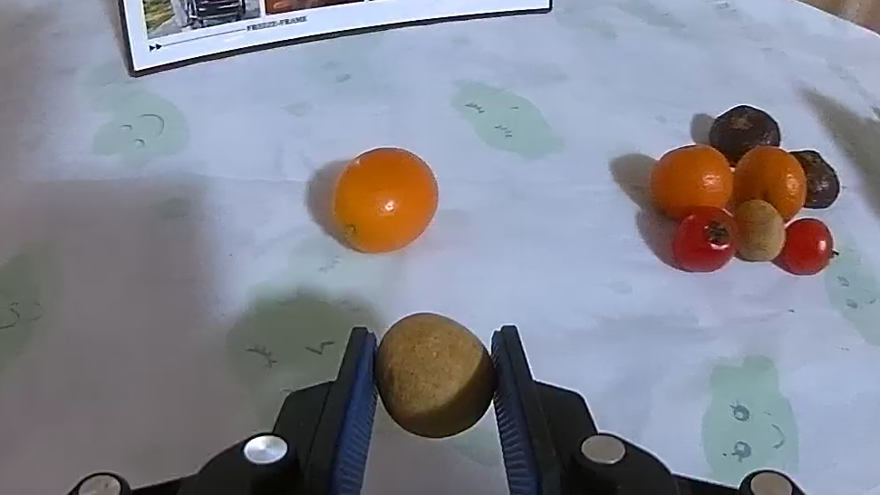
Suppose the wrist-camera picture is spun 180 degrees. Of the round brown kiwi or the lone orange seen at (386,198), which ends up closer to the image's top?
the round brown kiwi
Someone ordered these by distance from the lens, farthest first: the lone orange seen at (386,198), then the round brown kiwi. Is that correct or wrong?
correct
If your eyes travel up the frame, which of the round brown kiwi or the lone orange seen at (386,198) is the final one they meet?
the lone orange
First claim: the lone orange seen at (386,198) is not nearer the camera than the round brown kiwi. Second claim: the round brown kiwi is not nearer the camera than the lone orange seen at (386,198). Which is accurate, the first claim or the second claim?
the first claim
